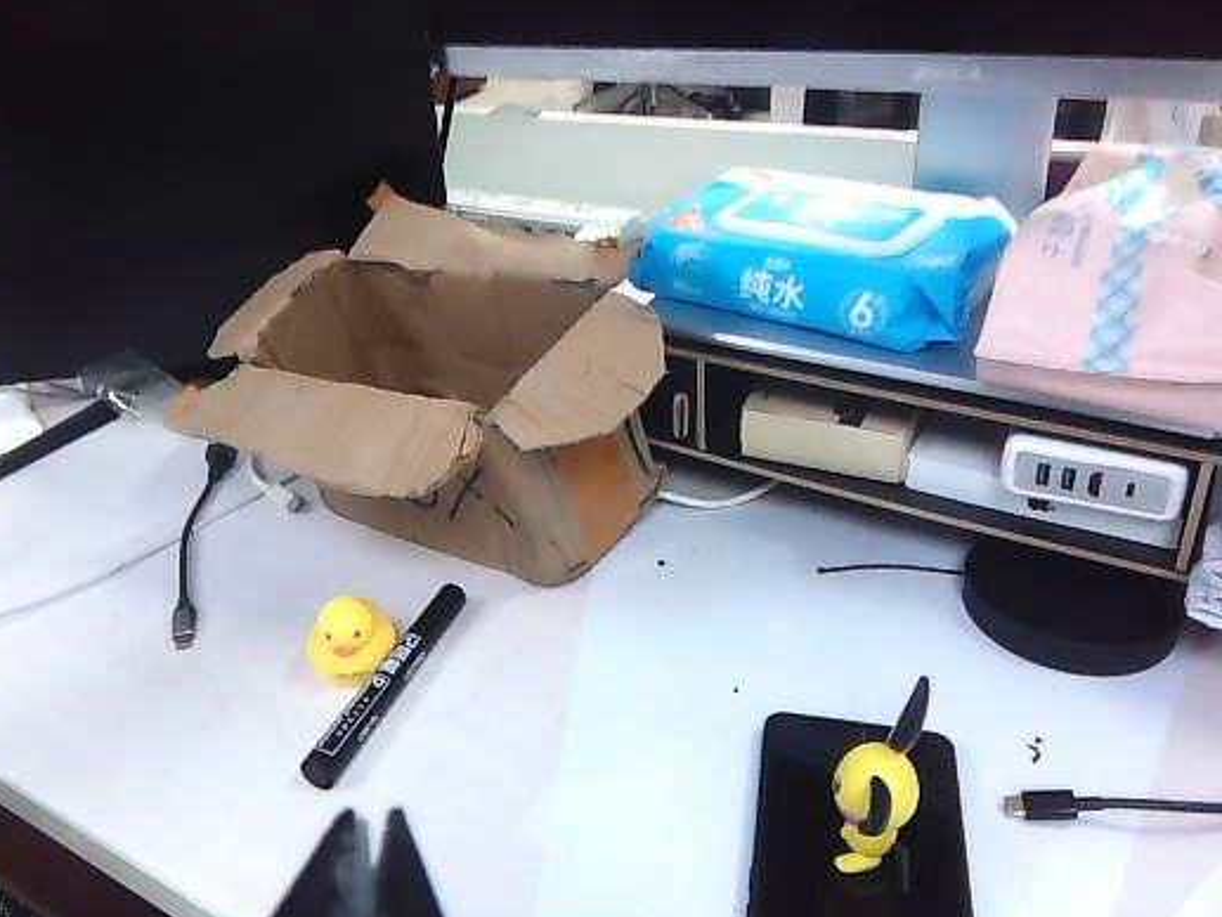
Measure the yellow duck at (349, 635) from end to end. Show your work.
Actual span ≈ 4.2 cm
Opposite edges: (322, 669), (375, 605)
Apparent span = √((375 - 322)² + (669 - 605)²) = 83 px
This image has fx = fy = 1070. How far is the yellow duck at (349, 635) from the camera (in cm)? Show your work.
Distance from the camera = focal length × actual span / apparent span = 1070 × 4.2 / 83 = 54.1 cm
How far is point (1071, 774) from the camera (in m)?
0.462
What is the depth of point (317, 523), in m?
0.689
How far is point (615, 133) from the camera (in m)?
0.967
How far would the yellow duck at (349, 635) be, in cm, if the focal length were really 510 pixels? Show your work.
Distance from the camera = focal length × actual span / apparent span = 510 × 4.2 / 83 = 25.8 cm
